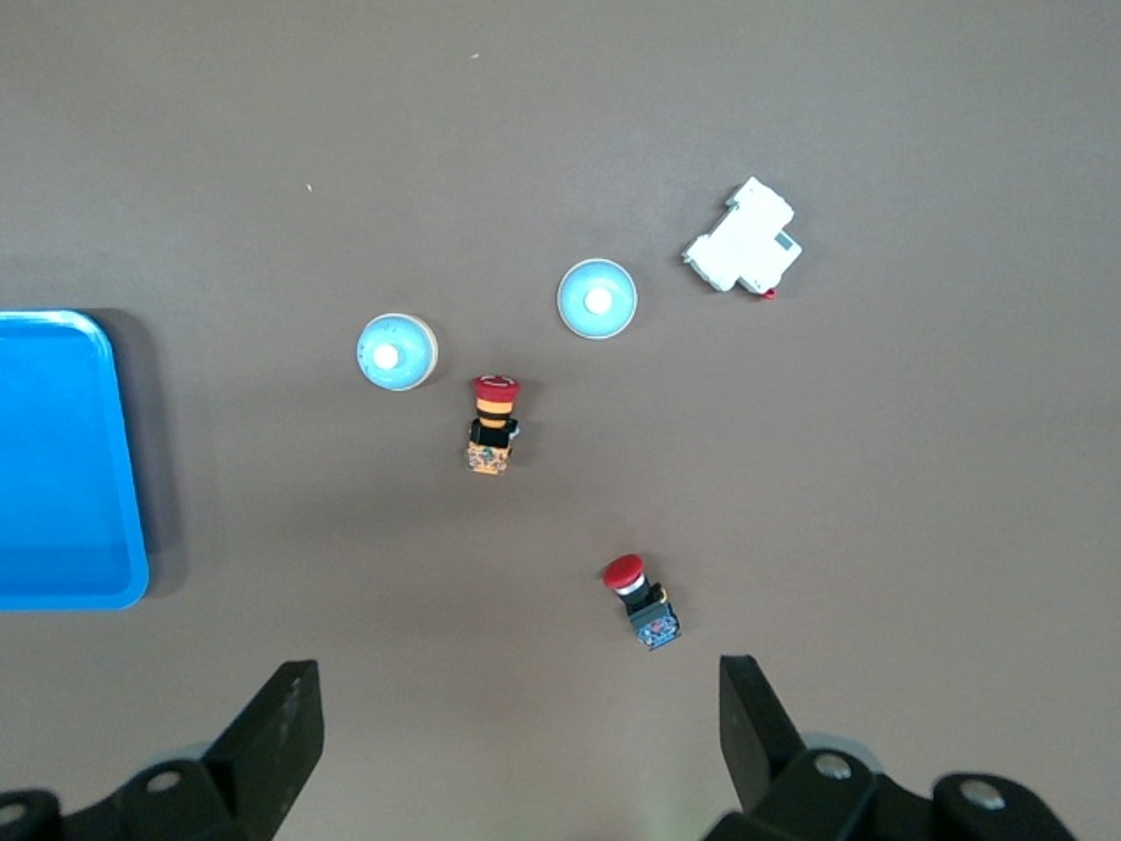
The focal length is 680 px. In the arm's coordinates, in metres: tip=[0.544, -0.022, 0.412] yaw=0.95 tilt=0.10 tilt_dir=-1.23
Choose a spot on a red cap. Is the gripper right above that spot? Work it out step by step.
Red cap: at (493, 386)
Going straight down, the gripper lands at: (576, 395)
Offset right in the image ≈ -0.065 m
Offset up in the image ≈ 0.012 m
Image right, in the arm's axes = (cos(yaw), sin(yaw)) = (cos(0.95), sin(0.95)) = (0.582, 0.813)
Image up, in the arm's axes = (-sin(yaw), cos(yaw)) = (-0.813, 0.582)
Move = offset right · image right + offset up · image up = -0.065 · (0.582, 0.813) + 0.012 · (-0.813, 0.582) = (-0.048, -0.046) m
New position = tip + move = (0.544, -0.022) + (-0.048, -0.046) = (0.496, -0.068) m
Distance to move = √((-0.048)² + (-0.046)²) = 0.066 m
Lined up (within 0.02 m)? 0.066 ≥ 0.02, so no
